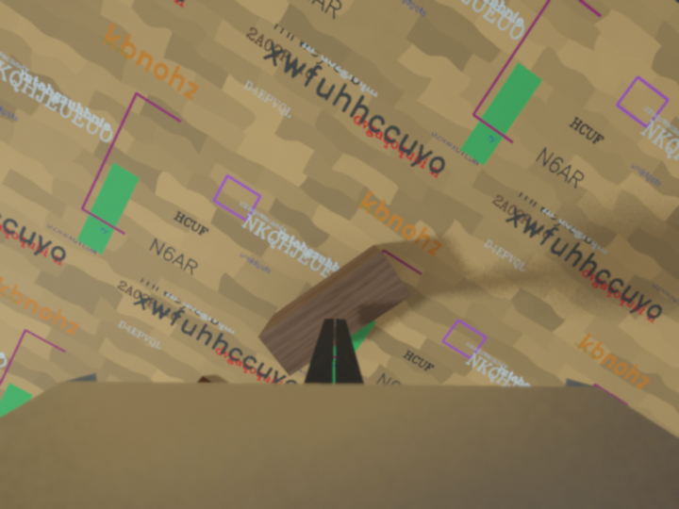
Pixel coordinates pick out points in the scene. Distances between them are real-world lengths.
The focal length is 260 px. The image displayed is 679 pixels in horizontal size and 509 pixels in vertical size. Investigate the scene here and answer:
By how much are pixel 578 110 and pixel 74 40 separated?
12.69 inches

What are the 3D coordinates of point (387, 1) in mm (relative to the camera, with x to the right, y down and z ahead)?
(29, -154, 156)

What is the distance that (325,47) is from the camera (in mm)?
160

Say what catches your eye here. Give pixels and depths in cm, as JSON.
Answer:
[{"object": "block", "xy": [336, 301], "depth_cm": 14.8}]

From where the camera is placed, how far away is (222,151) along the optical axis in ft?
0.56

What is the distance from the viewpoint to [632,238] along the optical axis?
17.6cm

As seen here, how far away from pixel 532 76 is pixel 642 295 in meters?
0.17

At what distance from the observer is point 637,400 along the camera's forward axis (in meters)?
0.19

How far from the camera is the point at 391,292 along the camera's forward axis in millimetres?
147

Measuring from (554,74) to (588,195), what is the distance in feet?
0.27

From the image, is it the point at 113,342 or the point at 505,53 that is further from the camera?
the point at 113,342

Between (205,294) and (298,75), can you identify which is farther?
(205,294)

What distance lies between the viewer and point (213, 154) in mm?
170

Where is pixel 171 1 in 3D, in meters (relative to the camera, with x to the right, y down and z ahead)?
(-0.103, -0.155, 0.157)

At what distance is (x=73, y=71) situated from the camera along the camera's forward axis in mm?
163

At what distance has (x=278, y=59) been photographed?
161 mm

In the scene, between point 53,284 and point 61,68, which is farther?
point 53,284

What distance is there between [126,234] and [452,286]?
9.11 inches
